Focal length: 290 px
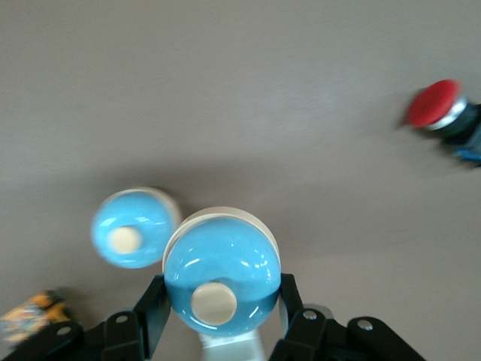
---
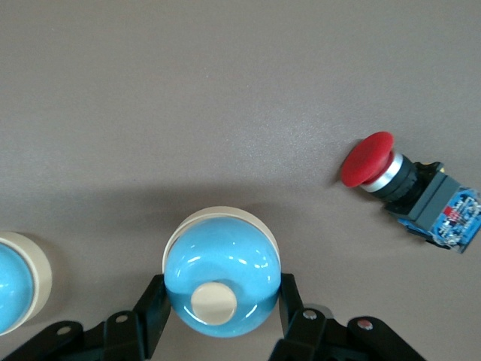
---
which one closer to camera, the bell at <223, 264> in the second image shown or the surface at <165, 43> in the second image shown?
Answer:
bell at <223, 264> in the second image shown
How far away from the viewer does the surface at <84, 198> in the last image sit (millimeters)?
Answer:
187
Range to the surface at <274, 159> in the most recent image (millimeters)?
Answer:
185
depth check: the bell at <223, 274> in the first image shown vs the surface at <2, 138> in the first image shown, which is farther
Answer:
surface at <2, 138> in the first image shown
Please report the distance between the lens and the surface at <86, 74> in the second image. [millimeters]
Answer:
184
